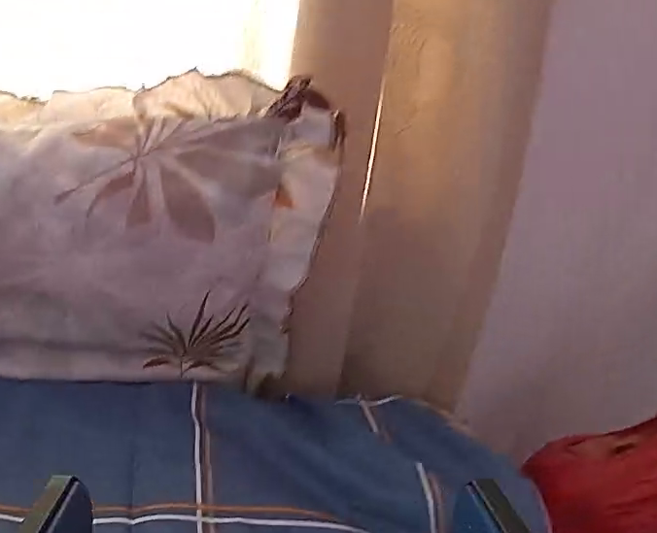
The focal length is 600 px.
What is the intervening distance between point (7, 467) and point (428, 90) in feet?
1.411

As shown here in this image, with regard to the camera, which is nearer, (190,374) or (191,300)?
(191,300)

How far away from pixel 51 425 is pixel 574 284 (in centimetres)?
56.6

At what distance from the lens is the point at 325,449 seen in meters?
0.436

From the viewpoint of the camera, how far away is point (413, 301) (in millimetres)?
526

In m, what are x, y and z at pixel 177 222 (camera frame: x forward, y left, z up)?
(0.399, 0.103, 0.031)

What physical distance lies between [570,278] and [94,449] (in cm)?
53.3

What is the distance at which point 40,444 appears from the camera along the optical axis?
0.370 metres

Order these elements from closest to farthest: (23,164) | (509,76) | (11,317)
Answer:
(23,164) → (11,317) → (509,76)

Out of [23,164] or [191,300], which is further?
[191,300]

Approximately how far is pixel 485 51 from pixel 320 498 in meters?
0.365

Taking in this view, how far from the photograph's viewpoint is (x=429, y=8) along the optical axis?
45.4 cm

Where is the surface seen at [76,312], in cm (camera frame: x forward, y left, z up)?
(40.9, 18.4, -3.2)

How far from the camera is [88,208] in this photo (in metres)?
0.375

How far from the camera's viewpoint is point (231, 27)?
0.412m

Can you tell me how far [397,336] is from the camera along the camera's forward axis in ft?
1.764

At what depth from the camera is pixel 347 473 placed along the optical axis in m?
0.417

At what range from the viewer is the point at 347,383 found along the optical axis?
0.544 metres

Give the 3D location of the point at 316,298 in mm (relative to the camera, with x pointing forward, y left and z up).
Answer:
(491, 10, -26)

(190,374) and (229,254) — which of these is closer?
(229,254)

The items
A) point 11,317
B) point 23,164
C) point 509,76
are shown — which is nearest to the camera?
point 23,164

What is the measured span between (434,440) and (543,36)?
34.3 cm

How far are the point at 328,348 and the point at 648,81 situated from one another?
46.8 centimetres
